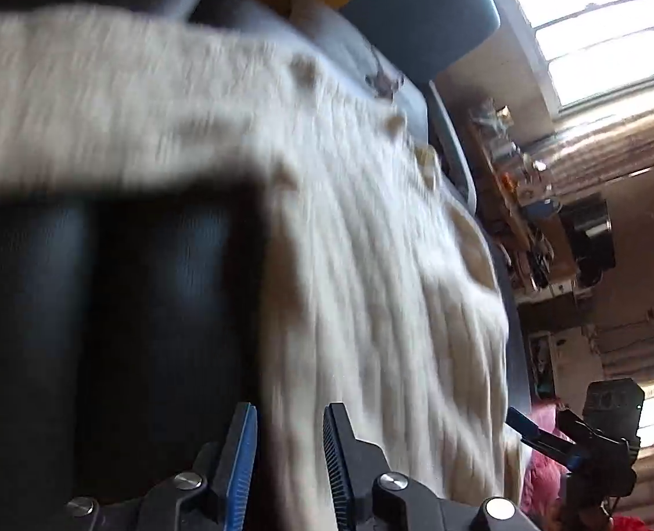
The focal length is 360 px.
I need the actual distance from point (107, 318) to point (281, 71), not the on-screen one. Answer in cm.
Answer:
22.4
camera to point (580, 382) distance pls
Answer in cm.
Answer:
236.0
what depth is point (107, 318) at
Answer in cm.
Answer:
12.1
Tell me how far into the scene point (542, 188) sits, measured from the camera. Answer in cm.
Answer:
151.5
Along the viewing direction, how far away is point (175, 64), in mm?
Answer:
169
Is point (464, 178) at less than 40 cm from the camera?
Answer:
No
